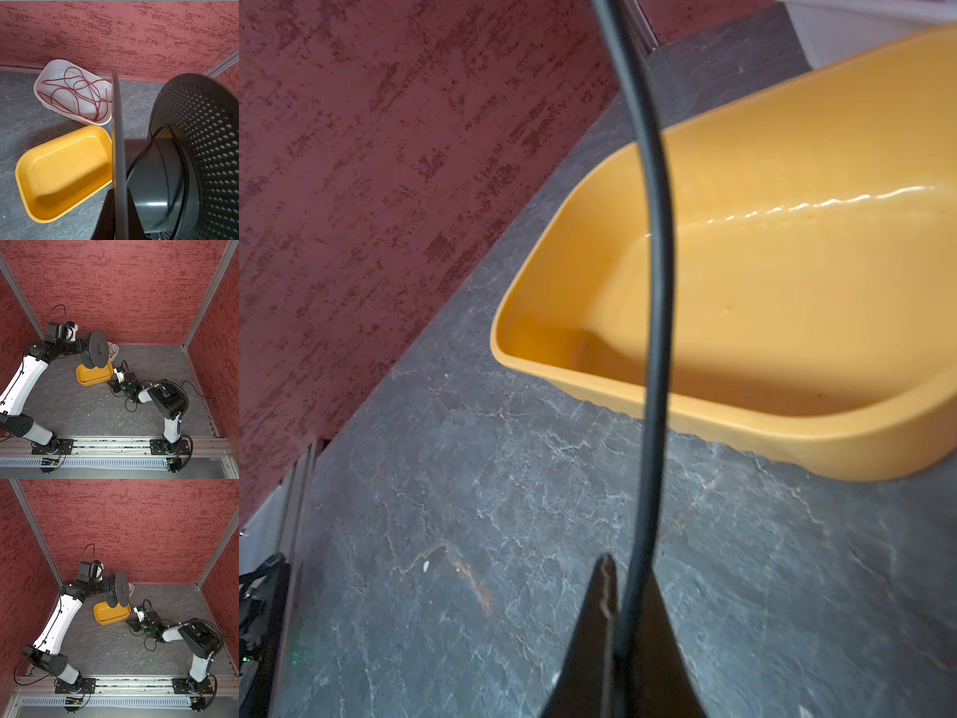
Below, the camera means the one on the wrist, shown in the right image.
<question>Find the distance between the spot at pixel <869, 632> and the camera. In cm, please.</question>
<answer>The depth is 12.4 cm.</answer>
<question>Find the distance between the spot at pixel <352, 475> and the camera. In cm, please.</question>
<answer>The depth is 44.9 cm.</answer>
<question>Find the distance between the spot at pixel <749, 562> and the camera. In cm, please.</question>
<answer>The depth is 15.6 cm.</answer>
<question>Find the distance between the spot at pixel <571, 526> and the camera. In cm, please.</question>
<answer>The depth is 22.2 cm.</answer>
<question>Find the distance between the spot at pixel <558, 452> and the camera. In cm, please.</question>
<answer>The depth is 25.9 cm.</answer>
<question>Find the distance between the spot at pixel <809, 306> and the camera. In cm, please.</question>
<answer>The depth is 19.0 cm.</answer>
